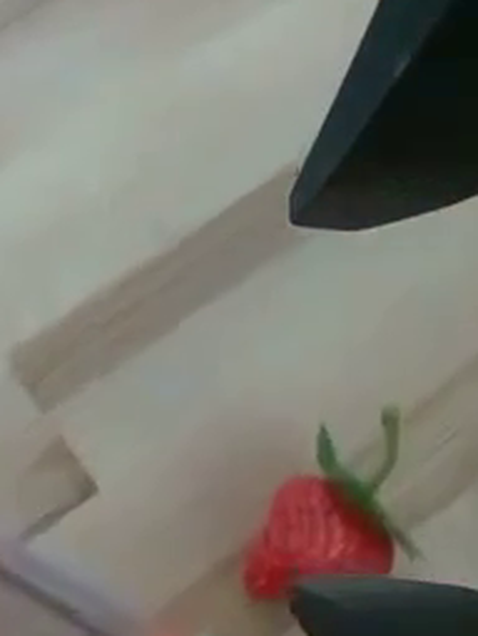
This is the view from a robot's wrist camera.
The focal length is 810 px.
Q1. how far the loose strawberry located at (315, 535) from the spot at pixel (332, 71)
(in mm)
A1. 140

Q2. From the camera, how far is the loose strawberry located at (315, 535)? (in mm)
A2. 177

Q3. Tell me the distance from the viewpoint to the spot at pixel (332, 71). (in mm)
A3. 251

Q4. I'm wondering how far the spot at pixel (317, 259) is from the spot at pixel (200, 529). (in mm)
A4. 81

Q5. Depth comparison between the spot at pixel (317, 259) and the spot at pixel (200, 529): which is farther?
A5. spot at pixel (317, 259)

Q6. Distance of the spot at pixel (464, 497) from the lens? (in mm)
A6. 211

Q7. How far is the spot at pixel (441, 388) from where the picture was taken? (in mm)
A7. 221

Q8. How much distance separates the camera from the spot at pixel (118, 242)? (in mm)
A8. 225

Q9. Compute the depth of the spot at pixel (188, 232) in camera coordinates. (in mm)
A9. 228

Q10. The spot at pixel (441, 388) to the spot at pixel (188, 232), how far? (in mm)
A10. 81

